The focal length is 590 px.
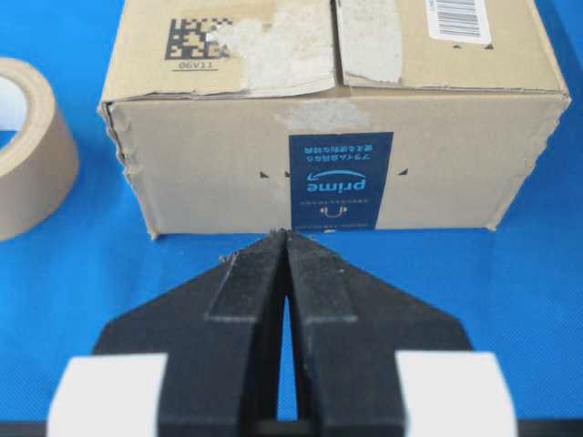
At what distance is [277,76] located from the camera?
25.9 cm

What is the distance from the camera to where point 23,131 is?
322 mm

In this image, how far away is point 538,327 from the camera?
12.05 inches

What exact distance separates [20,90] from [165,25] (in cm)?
11.4

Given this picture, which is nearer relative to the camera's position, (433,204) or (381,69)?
(381,69)

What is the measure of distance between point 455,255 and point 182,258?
0.498 feet

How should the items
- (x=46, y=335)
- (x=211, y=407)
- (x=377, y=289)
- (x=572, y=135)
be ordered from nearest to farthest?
(x=211, y=407)
(x=377, y=289)
(x=46, y=335)
(x=572, y=135)

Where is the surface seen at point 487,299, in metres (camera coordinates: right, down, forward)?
(0.106, 0.039, 0.315)

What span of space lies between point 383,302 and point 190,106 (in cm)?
18.7

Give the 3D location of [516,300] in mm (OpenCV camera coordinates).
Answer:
(122, 39, 314)

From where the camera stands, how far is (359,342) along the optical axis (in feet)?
0.251

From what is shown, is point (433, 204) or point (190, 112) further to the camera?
point (433, 204)

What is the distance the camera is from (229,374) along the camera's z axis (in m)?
0.069

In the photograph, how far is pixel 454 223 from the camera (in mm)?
333

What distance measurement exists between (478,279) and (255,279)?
0.245 metres

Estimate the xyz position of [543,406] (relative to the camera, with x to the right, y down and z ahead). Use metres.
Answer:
(0.123, 0.086, 0.283)

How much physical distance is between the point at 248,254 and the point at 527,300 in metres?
0.237

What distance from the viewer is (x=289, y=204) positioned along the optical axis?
31.6 cm

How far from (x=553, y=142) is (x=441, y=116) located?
15.3 centimetres

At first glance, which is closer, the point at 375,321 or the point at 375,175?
the point at 375,321

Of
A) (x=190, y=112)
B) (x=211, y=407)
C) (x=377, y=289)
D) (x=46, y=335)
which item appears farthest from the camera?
(x=46, y=335)

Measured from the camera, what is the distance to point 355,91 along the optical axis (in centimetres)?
25.5

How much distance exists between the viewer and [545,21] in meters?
0.445
